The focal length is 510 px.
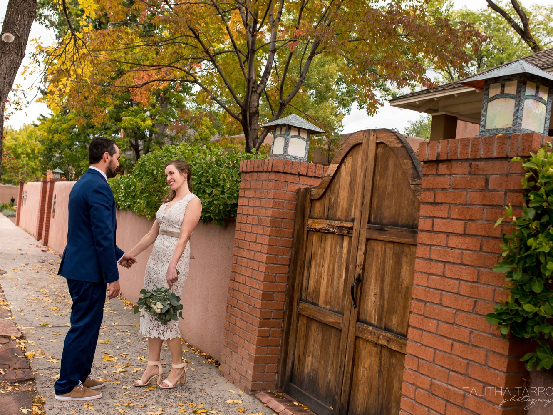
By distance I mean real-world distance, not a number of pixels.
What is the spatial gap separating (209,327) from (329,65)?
19.2m

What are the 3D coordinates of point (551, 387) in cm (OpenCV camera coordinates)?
(128, 84, 239)

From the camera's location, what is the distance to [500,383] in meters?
2.44

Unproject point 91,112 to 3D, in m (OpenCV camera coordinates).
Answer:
(-4.49, -2.32, 12.18)

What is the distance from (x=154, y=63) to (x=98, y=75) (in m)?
1.97

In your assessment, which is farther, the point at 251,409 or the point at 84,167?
the point at 84,167

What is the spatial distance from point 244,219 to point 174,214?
80cm

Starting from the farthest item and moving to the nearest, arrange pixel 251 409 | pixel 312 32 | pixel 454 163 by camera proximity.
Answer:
1. pixel 312 32
2. pixel 251 409
3. pixel 454 163

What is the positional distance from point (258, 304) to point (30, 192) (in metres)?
22.4

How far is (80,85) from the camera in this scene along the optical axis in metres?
10.6

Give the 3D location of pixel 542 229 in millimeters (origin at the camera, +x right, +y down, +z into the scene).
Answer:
(1180, 100, 2274)

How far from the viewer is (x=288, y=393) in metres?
4.55

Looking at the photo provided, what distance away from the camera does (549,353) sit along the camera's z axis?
7.61 feet

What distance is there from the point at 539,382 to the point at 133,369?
3770 millimetres

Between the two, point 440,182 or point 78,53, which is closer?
point 440,182

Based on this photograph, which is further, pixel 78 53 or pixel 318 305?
pixel 78 53

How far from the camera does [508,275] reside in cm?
237

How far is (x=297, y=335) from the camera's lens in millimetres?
4510

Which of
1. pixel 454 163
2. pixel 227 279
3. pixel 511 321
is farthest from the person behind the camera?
pixel 227 279

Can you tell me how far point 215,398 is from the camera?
14.4ft

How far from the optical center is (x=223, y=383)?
485cm

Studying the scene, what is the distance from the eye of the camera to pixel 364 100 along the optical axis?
11353 mm

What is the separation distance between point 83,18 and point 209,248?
10324 mm
